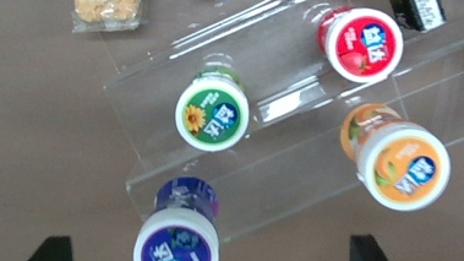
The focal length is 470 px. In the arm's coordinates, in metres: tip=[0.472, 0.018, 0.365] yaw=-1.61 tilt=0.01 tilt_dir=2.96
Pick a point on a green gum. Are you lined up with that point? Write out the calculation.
Green gum: at (213, 115)
Where the gripper would land: (234, 111)
Offset right in the image ≈ -0.016 m
Offset up in the image ≈ -0.003 m
Image right, in the arm's axes = (cos(yaw), sin(yaw)) = (cos(-1.61), sin(-1.61)) = (-0.039, -0.999)
Image up, in the arm's axes = (-sin(yaw), cos(yaw)) = (0.999, -0.039)
Move = offset right · image right + offset up · image up = -0.016 · (-0.039, -0.999) + (-0.003) · (0.999, -0.039) = (-0.002, 0.016) m
Goal = tip + move = (0.472, 0.018) + (-0.002, 0.016) = (0.470, 0.034) m
Length of the move = √((-0.002)² + 0.016²) = 0.016 m
Lined up (within 0.02 m)? 0.016 < 0.02, so yes
